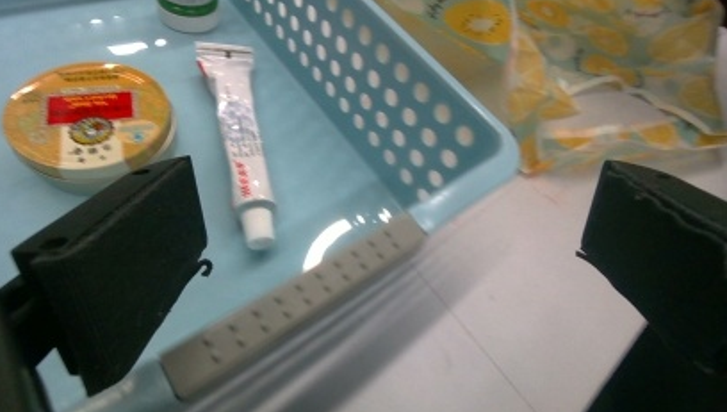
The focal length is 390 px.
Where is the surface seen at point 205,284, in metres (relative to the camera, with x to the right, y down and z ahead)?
(-0.074, 0.037, 0.183)

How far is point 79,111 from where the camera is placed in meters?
0.187

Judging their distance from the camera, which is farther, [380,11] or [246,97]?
[246,97]

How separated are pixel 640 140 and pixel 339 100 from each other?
0.246 metres

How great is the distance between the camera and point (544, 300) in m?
0.219

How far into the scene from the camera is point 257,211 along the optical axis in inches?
7.29

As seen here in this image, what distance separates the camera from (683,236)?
0.063 m

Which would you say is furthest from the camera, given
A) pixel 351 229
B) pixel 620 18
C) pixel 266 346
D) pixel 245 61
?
pixel 620 18

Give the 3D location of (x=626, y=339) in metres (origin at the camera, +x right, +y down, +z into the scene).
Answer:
(0.150, 0.076, 0.217)

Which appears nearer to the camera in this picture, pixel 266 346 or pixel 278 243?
pixel 266 346

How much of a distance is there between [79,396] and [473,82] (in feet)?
0.926

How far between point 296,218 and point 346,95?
0.077m

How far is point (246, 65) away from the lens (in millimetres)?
244

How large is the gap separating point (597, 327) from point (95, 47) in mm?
346

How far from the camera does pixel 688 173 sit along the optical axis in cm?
31.1

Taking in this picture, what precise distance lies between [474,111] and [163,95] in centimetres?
15.7

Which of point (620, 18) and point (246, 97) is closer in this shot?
point (246, 97)

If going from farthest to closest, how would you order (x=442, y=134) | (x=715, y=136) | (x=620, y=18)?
1. (x=620, y=18)
2. (x=715, y=136)
3. (x=442, y=134)

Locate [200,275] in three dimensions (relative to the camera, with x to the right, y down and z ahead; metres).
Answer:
(-0.077, 0.033, 0.184)

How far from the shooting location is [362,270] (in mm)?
112

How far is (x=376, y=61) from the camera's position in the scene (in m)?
0.194

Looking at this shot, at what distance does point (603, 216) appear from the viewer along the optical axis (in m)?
0.080

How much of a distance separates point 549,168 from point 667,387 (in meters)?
0.146
